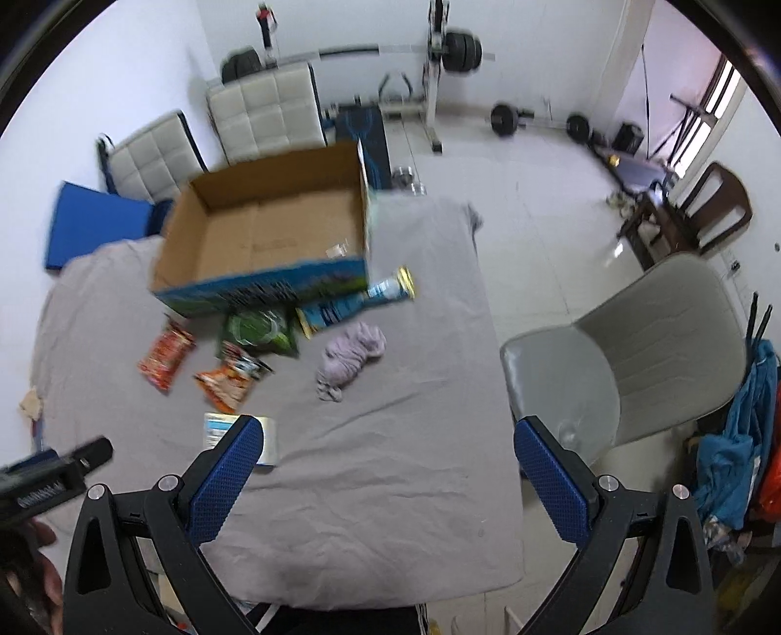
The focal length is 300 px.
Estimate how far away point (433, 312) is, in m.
0.45
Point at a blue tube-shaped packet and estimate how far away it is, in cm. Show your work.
Location: (316, 316)
Opposite edges: (301, 323), (412, 280)
Size in the image = sqrt((412 - 301)^2 + (323 - 280)^2) = 119 px
Real size: about 18.4 cm
Distance from the camera = focal length * real size / size in the image = 300 * 18.4 / 119 = 46.4 cm
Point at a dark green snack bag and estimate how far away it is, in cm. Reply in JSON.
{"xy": [258, 331], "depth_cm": 42.8}
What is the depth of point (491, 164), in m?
1.67
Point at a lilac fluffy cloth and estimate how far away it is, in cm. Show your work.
Location: (361, 342)
Opposite edges: (317, 391), (376, 326)
Size in the image = sqrt((376 - 317)^2 + (391 - 326)^2) = 88 px
Real size: about 12.4 cm
Distance from the camera = focal length * real size / size in the image = 300 * 12.4 / 88 = 42.3 cm
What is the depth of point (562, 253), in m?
1.39
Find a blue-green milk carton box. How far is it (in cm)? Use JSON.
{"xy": [272, 230], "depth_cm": 49.8}
